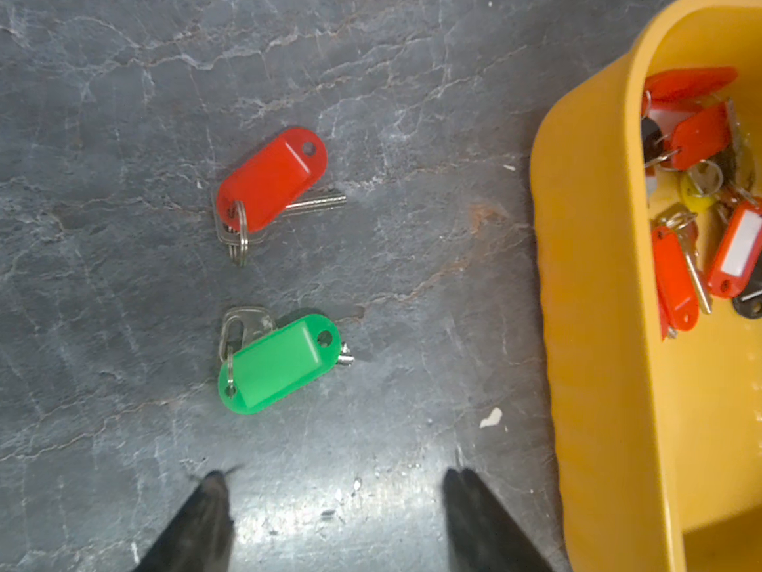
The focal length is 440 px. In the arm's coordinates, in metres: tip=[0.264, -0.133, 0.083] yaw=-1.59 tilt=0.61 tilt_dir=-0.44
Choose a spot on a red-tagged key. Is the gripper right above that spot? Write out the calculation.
Red-tagged key: at (283, 171)
Where the gripper would land: (284, 398)
Gap right in the image ≈ -0.001 m
Gap up in the image ≈ 0.081 m
Image right, in the arm's axes = (cos(yaw), sin(yaw)) = (cos(-1.59), sin(-1.59)) = (-0.019, -1.000)
Image up, in the arm's axes = (-sin(yaw), cos(yaw)) = (1.000, -0.019)
Move = gap right × image right + gap up × image up = -0.001 × (-0.019, -1.000) + 0.081 × (1.000, -0.019) = (0.081, -0.001) m
Target = tip + move = (0.264, -0.133) + (0.081, -0.001) = (0.345, -0.134) m
Distance to move = √(0.081² + (-0.001)²) = 0.081 m
Lined up (within 0.02 m)? 0.081 ≥ 0.02, so no
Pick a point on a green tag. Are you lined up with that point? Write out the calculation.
Green tag: at (296, 354)
Where the gripper would land: (284, 398)
Gap right in the image ≈ 0.005 m
Gap up in the image ≈ 0.015 m
Image right, in the arm's axes = (cos(yaw), sin(yaw)) = (cos(-1.59), sin(-1.59)) = (-0.019, -1.000)
Image up, in the arm's axes = (-sin(yaw), cos(yaw)) = (1.000, -0.019)
Move = gap right × image right + gap up × image up = 0.005 × (-0.019, -1.000) + 0.015 × (1.000, -0.019) = (0.015, -0.005) m
Target = tip + move = (0.264, -0.133) + (0.015, -0.005) = (0.279, -0.138) m
Distance to move = √(0.015² + (-0.005)²) = 0.016 m
Lined up (within 0.02 m)? 0.016 < 0.02, so yes
